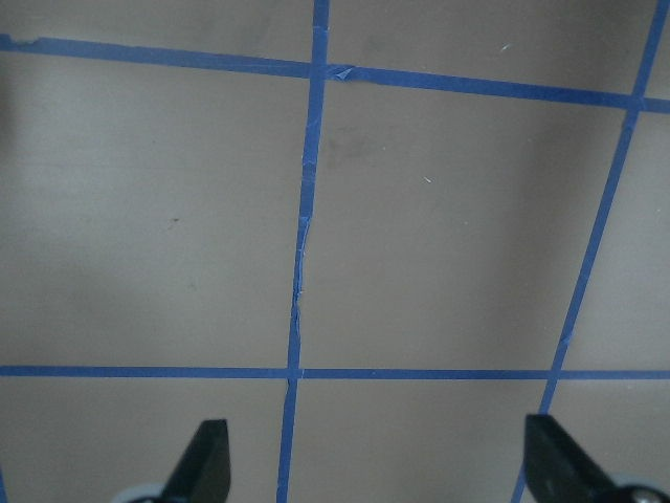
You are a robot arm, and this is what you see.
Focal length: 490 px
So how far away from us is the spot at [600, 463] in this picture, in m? 0.493 m, roughly.
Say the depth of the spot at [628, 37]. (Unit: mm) 340 mm or so.
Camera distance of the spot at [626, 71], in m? It's 0.349 m away.
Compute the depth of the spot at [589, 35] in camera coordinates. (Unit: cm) I'd say 33.7 cm.
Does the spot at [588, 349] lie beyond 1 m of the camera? Nope.
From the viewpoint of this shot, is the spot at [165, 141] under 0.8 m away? Yep.
